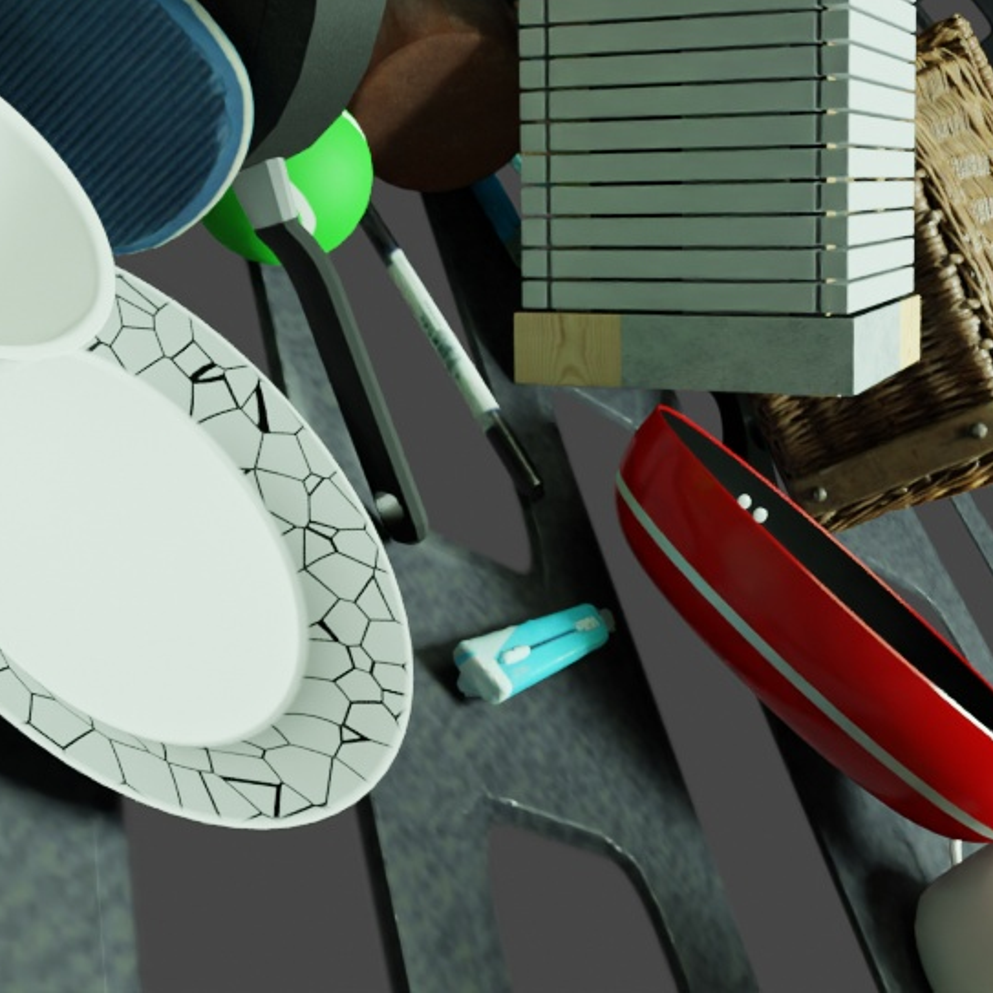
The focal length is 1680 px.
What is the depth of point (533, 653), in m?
0.560
